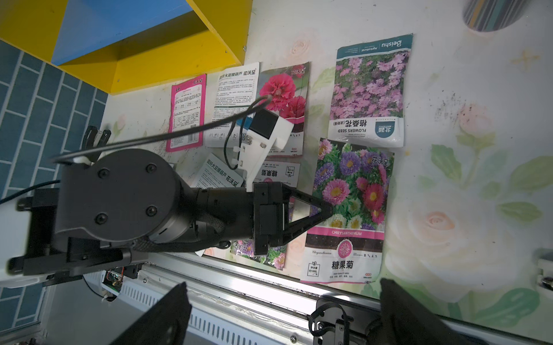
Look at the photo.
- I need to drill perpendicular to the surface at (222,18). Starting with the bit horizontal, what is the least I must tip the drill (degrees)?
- approx. 1°
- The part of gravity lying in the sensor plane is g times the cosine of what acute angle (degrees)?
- approx. 64°
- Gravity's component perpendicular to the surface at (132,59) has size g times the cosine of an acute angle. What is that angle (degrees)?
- approx. 2°
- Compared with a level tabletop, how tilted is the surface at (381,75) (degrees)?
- approx. 3°
